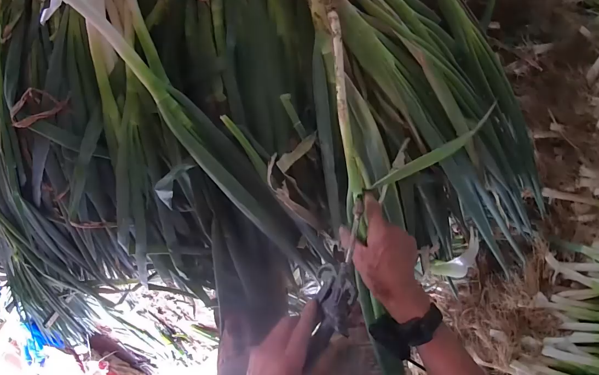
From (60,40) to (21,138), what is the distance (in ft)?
0.672

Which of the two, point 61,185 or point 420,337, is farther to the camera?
point 61,185

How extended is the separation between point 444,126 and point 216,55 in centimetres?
40.8

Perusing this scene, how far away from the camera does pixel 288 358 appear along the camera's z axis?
33.5 centimetres

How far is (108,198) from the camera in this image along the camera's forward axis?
0.579 m

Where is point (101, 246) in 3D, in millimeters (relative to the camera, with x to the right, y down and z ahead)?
(-413, 126, 612)

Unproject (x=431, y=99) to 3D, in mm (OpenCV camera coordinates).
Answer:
(232, -151, 541)

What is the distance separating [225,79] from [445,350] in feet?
1.675

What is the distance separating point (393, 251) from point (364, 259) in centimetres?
4.0

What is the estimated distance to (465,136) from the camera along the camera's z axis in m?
0.550

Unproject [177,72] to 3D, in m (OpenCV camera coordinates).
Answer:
(-0.215, -0.205, 0.545)

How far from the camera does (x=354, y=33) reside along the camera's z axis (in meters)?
0.501

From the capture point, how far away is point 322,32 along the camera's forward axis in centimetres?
48.6

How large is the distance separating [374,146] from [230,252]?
34.7 centimetres

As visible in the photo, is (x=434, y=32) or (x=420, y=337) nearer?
(x=420, y=337)

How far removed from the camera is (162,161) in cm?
56.8

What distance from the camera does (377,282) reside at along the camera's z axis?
0.410 metres

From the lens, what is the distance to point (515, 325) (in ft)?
2.492

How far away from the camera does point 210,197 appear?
2.003ft

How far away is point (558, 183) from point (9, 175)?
4.290 ft
